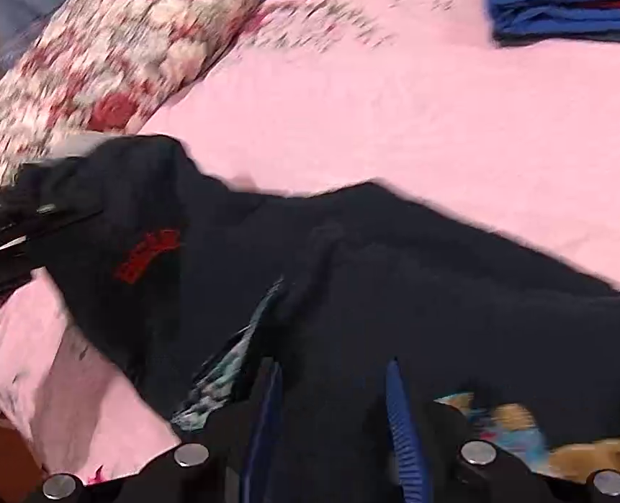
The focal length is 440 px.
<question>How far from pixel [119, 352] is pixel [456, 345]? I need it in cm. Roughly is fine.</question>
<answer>Just about 19 cm.</answer>
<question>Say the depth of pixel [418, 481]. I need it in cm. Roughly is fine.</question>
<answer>I'd say 7 cm.</answer>
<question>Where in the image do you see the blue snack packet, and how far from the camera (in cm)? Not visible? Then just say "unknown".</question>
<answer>unknown</answer>
